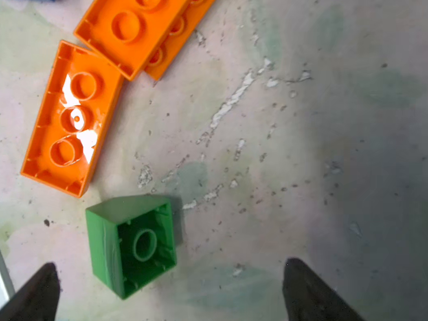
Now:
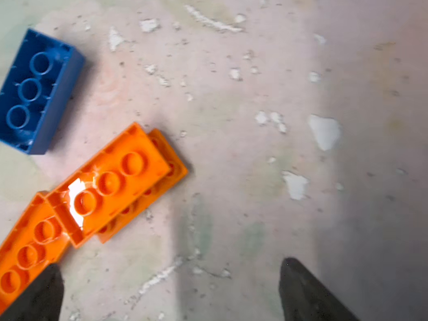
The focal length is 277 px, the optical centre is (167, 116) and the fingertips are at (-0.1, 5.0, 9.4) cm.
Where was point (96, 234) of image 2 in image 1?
[145, 69]
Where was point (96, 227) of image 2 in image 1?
[145, 55]
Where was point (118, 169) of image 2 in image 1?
out of view
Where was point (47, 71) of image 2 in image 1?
out of view
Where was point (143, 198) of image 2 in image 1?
[193, 9]
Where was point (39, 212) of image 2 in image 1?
[70, 65]
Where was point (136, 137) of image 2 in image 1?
out of view
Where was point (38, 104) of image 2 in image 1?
out of view
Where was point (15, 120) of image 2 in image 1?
out of view
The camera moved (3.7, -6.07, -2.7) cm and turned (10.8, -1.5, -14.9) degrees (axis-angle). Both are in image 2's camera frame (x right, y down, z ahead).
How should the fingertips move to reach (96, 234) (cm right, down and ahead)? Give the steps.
Match in image 1: (145, 69)
Lens distortion: small, but non-square pixels can throw off triangulation
Depth ≈ 16.1 cm
Right of the camera ≈ -4.2 cm
Down from the camera ≈ 6.4 cm
From the fingertips = (right, down, depth) - fingertips = (-4.2, 6.4, 16.1) - (-0.1, 5.0, 9.4) = (-4.1, 1.4, 6.7) cm
Is that point where the fingertips would close? no
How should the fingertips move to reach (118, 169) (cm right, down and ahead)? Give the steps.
Match in image 1: out of view, so can't triangulate
Depth ≈ 15.5 cm
Right of the camera ≈ -2.7 cm
Down from the camera ≈ 2.8 cm
From the fingertips = (right, down, depth) - fingertips = (-2.7, 2.8, 15.5) - (-0.1, 5.0, 9.4) = (-2.6, -2.2, 6.1) cm
Is that point where the fingertips would close? no
